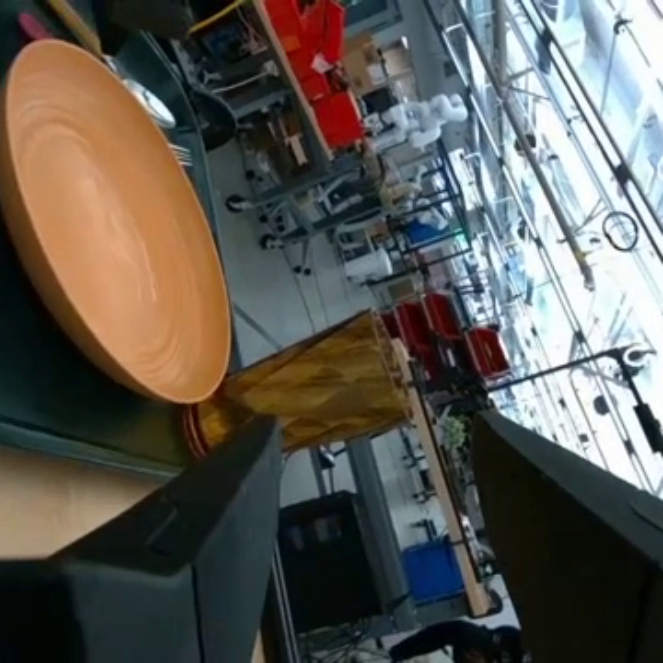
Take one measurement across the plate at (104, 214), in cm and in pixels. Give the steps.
Real span ≈ 21.9 cm
Edge pixels: (20, 53), (194, 400)
Span in the image = √((194 - 20)² + (400 - 53)²) = 388 px
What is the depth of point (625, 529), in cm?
6.4
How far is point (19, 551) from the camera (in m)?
0.252
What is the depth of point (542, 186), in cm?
439.6
